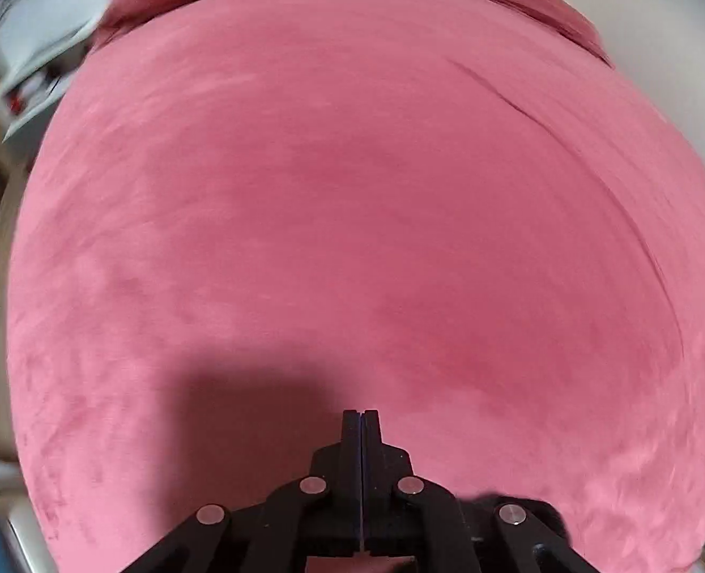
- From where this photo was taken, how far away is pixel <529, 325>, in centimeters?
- Somewhere near 17.2 centimeters.
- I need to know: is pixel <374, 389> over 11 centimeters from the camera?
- yes
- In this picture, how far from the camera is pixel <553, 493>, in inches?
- The depth is 5.1 inches.
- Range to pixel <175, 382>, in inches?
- Approximately 5.7 inches.
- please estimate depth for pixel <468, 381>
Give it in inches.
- It's about 6.1 inches away.
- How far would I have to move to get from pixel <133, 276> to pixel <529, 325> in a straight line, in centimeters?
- They're about 23.8 centimeters apart.
